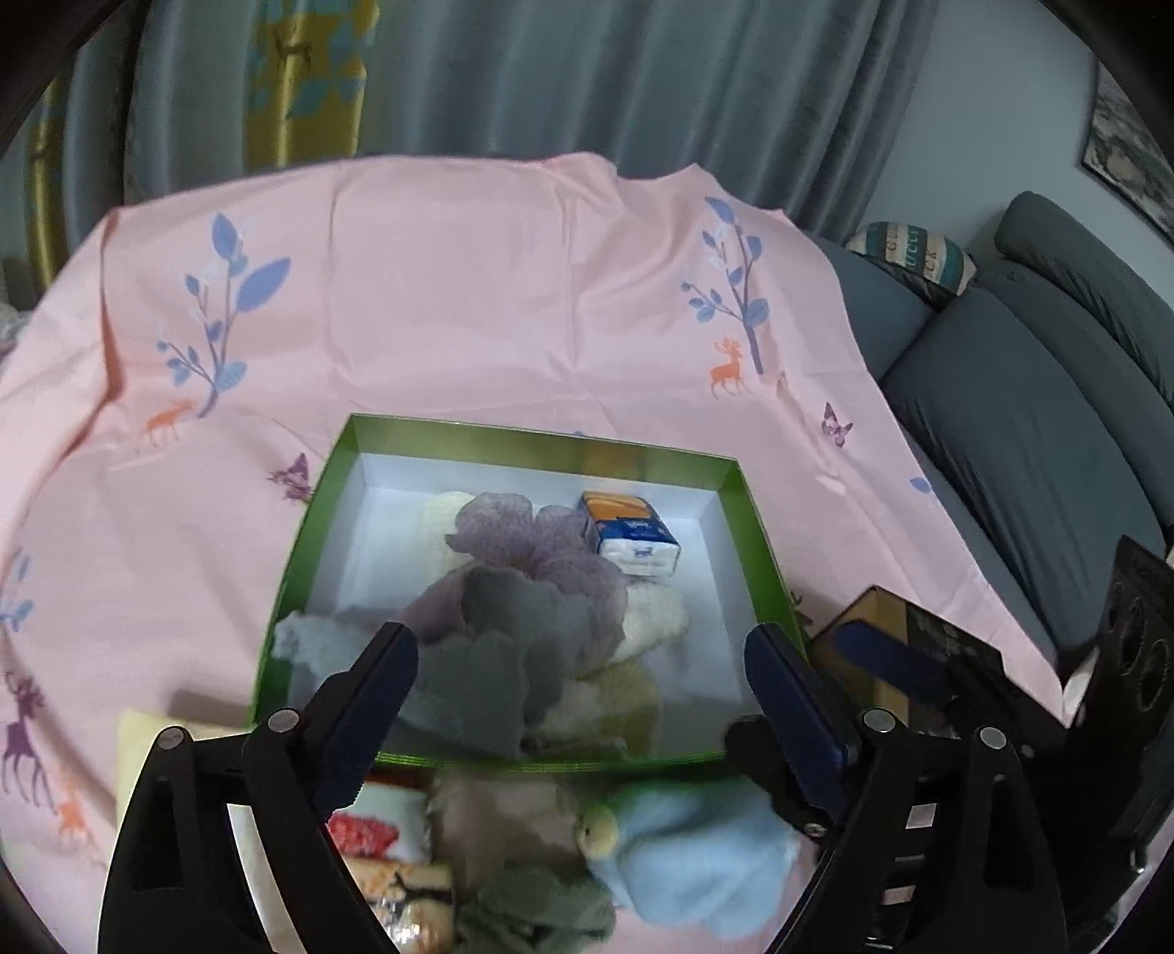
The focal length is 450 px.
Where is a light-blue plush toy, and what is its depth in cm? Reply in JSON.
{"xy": [696, 857], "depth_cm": 12.9}
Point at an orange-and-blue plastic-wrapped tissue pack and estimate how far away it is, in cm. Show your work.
Location: (630, 535)
Edge pixels: (587, 530), (675, 539)
Span in the image = √((675 - 587)² + (539 - 530)²) = 88 px
Actual span ≈ 5.4 cm
Distance = focal length × actual span / span in the image = 450 × 5.4 / 88 = 27.6 cm
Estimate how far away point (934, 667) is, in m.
0.126
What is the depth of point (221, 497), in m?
0.254
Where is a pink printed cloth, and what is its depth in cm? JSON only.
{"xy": [477, 294], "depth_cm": 39.7}
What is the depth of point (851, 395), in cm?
51.7
